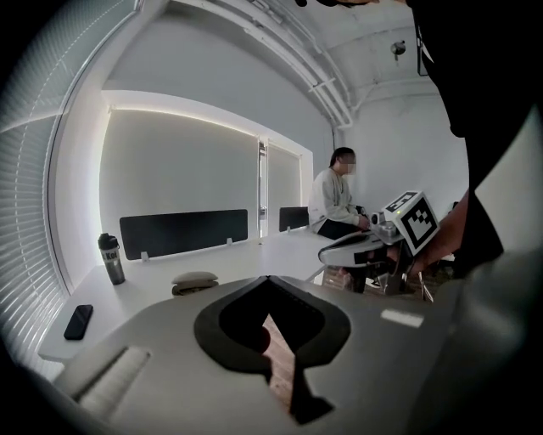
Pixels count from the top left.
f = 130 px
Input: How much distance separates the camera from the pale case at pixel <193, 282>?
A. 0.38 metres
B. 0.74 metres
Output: A.
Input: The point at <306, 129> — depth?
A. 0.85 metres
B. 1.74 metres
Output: B.
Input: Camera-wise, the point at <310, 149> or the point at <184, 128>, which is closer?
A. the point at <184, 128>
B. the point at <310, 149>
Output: A.
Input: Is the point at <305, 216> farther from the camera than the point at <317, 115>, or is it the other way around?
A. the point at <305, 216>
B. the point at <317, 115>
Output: B.
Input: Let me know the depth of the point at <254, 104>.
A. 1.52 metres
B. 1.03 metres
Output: B.
